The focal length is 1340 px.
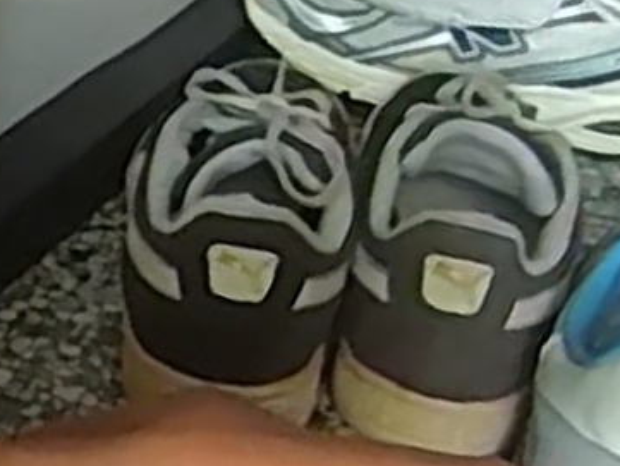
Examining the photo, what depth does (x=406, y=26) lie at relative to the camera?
71.4 centimetres

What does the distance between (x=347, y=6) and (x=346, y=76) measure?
38mm

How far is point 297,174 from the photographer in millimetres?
519

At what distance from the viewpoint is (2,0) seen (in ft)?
2.549

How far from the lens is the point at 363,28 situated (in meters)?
0.718

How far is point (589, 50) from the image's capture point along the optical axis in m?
0.715

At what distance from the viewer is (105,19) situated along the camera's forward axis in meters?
0.763

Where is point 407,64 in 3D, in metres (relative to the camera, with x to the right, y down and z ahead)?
(0.051, -0.089, 0.716)

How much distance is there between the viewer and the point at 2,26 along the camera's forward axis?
2.522 feet

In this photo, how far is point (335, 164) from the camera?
1.712ft

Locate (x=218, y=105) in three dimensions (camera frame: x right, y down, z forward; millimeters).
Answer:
(-37, -52, 549)

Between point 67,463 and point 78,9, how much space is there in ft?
2.012

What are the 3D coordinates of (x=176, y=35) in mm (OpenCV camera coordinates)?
(-72, -107, 716)

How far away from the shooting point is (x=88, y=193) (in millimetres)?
591
